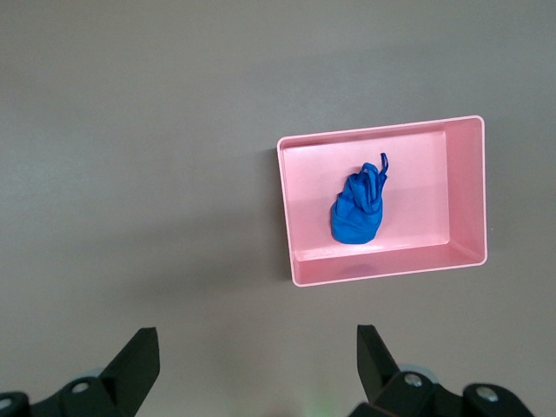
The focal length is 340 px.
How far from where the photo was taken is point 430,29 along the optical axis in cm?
58.2

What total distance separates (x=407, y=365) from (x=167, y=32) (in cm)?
77.7

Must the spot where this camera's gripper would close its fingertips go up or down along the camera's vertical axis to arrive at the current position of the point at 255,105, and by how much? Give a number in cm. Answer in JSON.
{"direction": "up", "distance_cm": 24.6}

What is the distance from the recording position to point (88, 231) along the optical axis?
0.630 meters

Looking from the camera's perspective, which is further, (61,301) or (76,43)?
(61,301)

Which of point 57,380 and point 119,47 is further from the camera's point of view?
point 57,380

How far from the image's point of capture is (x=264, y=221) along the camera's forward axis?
632 mm

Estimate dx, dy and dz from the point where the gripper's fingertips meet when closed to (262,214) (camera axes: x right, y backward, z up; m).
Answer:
(-0.021, -0.466, 0.052)

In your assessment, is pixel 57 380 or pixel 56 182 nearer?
pixel 56 182

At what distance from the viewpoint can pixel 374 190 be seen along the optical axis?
58.1cm

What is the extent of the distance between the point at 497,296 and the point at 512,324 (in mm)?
70

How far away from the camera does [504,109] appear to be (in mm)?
605

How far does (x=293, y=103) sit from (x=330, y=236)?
0.253 m

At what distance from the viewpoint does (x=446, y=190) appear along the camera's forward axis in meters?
0.626

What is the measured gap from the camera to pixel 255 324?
0.664 metres

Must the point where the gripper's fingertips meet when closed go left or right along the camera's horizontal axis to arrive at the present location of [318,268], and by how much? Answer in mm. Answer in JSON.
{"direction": "right", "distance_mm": 80}

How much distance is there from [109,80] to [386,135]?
1.650 feet

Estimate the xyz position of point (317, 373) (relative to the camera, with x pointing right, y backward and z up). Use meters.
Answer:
(0.077, -0.683, -0.333)

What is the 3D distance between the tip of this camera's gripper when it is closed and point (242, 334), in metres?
0.542

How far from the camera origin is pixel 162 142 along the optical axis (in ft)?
1.989

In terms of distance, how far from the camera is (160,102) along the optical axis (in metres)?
0.595

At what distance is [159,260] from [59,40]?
0.423m

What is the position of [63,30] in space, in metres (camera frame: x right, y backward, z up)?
(-0.373, -0.575, 0.309)

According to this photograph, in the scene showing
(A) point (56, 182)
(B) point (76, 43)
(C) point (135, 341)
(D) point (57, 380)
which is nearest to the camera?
(C) point (135, 341)

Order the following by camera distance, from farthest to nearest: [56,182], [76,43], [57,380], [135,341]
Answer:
[57,380] > [56,182] > [76,43] > [135,341]

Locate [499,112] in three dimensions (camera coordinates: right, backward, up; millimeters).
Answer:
(400, -606, 177)

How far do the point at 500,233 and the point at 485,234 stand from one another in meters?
0.131
